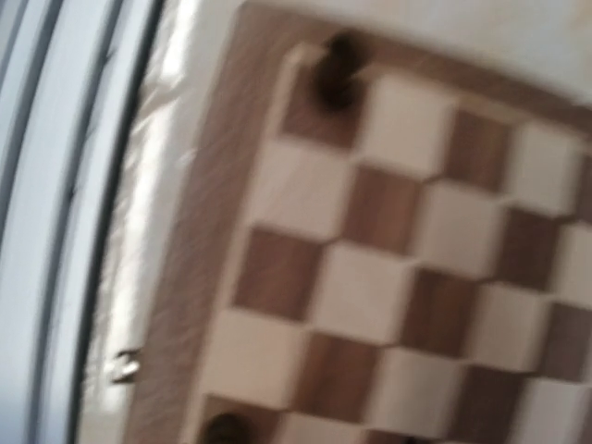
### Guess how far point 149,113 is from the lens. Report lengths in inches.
In this image, the depth of point 149,113 is roughly 7.4 inches.

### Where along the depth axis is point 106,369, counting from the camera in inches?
Judging by eye, point 106,369 is 7.1 inches from the camera.

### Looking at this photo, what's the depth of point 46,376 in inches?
From the viewpoint of this photo, point 46,376 is 7.1 inches away.

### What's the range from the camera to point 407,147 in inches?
Seen from the camera, point 407,147 lies at a depth of 6.6 inches.

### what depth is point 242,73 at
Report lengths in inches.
From where the picture was taken, point 242,73 is about 6.5 inches away.

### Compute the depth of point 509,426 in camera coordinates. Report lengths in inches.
The photo places point 509,426 at a depth of 6.5 inches.

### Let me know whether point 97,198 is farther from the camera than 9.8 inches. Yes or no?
no

